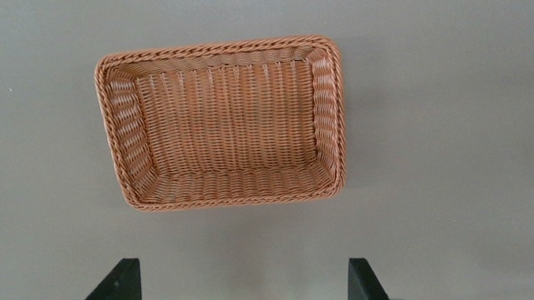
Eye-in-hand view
wrist-cam vertical offset from the tool axis to the brown basket located at (221, 124) = 41 mm up
the brown basket located at (221, 124) L/R of the fingertips = left
fingertips to the brown basket located at (221, 124) along approach axis = 406 mm
